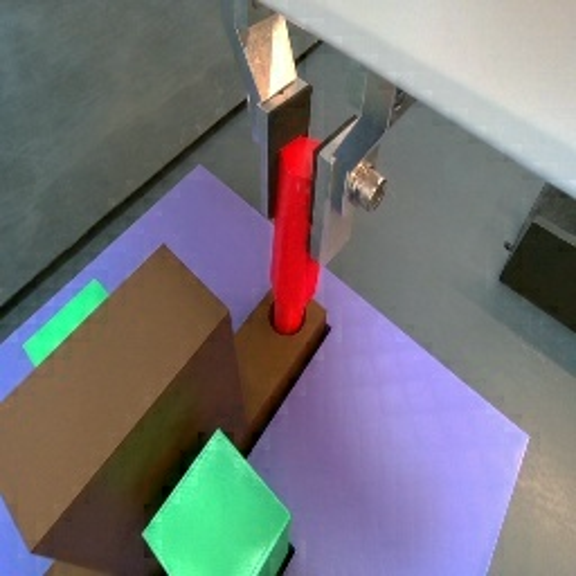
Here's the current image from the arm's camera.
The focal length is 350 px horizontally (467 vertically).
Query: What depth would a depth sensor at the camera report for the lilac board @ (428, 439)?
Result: About 6.4 inches.
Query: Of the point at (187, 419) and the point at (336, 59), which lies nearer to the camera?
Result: The point at (187, 419).
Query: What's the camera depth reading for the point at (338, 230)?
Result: About 5.5 inches.
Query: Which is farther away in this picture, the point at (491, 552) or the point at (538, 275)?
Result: The point at (538, 275).
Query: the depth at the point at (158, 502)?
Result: About 4.3 inches.
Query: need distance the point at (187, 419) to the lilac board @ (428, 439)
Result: About 4.5 inches.
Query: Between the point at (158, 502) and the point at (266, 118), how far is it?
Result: About 4.0 inches.
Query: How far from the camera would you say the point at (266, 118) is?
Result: About 4.9 inches.
